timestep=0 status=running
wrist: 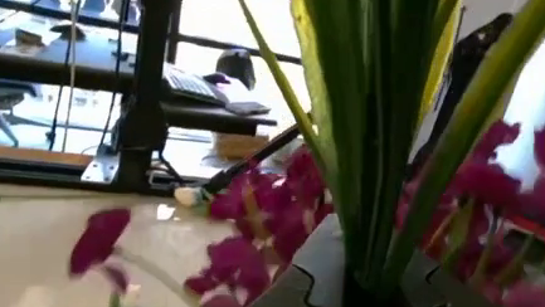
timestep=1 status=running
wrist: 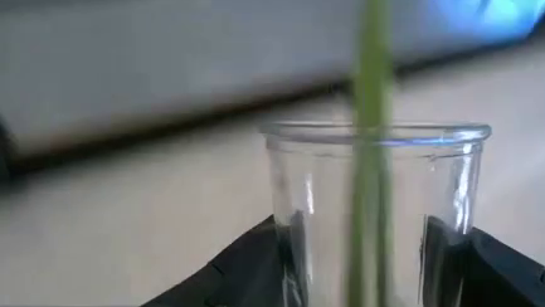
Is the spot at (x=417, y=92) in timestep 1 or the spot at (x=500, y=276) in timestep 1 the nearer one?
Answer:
The spot at (x=500, y=276) in timestep 1
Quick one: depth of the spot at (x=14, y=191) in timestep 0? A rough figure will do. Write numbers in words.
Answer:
Seventy-two centimetres
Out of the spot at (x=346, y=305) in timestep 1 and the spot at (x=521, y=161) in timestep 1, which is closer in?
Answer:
The spot at (x=346, y=305) in timestep 1
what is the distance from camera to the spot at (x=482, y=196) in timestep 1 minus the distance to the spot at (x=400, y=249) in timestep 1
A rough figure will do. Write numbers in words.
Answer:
Twenty-five centimetres
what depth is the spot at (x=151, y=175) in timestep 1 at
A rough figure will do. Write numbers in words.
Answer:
Thirty-one centimetres
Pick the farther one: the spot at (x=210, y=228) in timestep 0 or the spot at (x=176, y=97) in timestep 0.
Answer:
The spot at (x=176, y=97) in timestep 0
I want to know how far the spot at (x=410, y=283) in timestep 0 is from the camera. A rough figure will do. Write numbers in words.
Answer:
Seven centimetres
